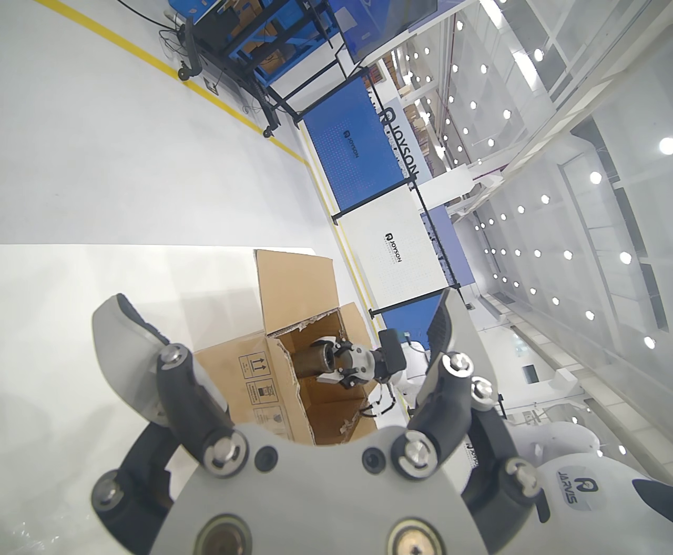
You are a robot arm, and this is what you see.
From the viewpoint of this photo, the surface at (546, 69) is 3.3 m away.
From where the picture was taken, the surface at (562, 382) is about 4.9 m away.
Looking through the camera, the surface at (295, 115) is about 3.4 m away.
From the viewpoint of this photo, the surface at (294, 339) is 0.7 m away.
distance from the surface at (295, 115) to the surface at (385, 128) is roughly 1.2 m
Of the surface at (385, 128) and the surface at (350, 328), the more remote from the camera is the surface at (385, 128).
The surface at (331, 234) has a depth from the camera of 3.2 m.
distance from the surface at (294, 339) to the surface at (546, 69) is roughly 5.4 m
